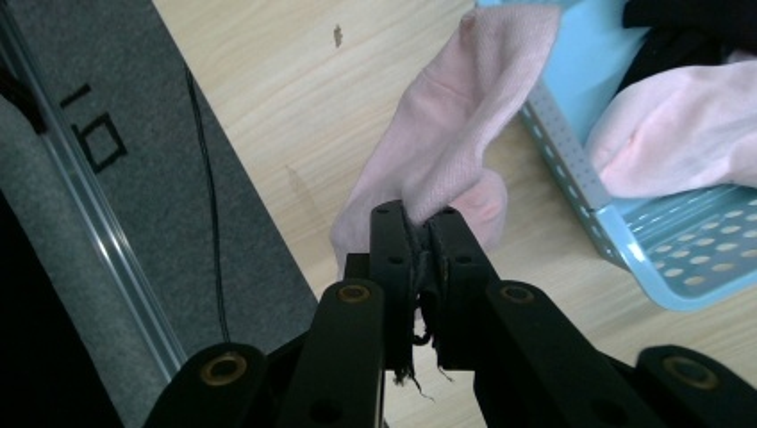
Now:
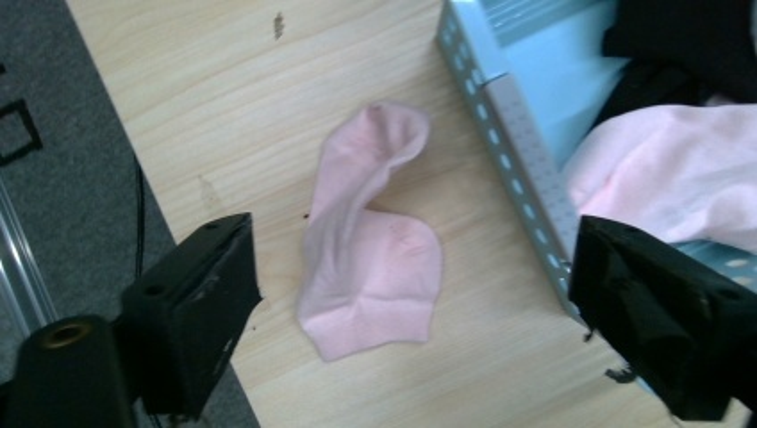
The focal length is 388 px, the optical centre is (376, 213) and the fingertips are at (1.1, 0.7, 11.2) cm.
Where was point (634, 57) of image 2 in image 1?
[653, 26]
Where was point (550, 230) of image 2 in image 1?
[575, 186]
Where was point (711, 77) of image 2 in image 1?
[728, 36]
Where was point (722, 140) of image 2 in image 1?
[736, 94]
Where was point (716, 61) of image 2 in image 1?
[733, 20]
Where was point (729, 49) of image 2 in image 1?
[746, 7]
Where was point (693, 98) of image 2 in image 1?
[715, 56]
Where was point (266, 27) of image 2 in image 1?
[328, 38]
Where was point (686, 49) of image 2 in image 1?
[702, 12]
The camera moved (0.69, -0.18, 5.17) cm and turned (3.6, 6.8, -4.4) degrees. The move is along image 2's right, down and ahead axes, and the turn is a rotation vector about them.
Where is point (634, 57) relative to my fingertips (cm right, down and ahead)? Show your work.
Same point in image 1: (653, 26)
Lens distortion: small
Without the rotation = (653, 26) rotated by (-3.6, -6.8, 4.4) degrees = (594, 85)
Disparity in x = 594 − 634 = -40 px
Pixels from centre = 594 − 376 = 218 px
Depth = (focal length × move right − pixels from centre × move ahead) / disparity = (388 × 0.69 − 218 × 5.17) / (-40) = (267.72 − 1127.06) / (-40) = -859.34 / (-40) = 21.5 cm
Right of the camera ≈ 14.5 cm
Down from the camera ≈ -8.8 cm
Offset = (right, down, depth) − fingertips = (14.5, -8.8, 21.5) − (1.1, 0.7, 11.2) = (13.4, -9.5, 10.3) cm
Would the fingertips close on that exact spot? no
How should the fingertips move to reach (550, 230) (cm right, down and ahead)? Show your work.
Same point in image 1: (575, 186)
Lens distortion: small
Without the rotation = (575, 186) rotated by (-3.6, -6.8, 4.4) degrees = (520, 224)
Disparity in x = 520 − 550 = -30 px
Pixels from centre = 520 − 376 = 144 px
Depth = (focal length × move right − pixels from centre × move ahead) / disparity = (388 × 0.69 − 144 × 5.17) / (-30) = (267.72 − 744.48) / (-30) = -476.76 / (-30) = 15.9 cm
Right of the camera = (x − centre x) × depth / focal length = (550 − 376) × 15.9 / 388 = 7.1 cm
Down from the camera = (y − centre y) × depth / focal length = (230 − 213) × 15.9 / 388 = 0.7 cm
Offset = (right, down, depth) − fingertips = (7.1, 0.7, 15.9) − (1.1, 0.7, 11.2) = (6.0, 0.0, 4.7) cm
Would the fingertips close on that exact spot? no
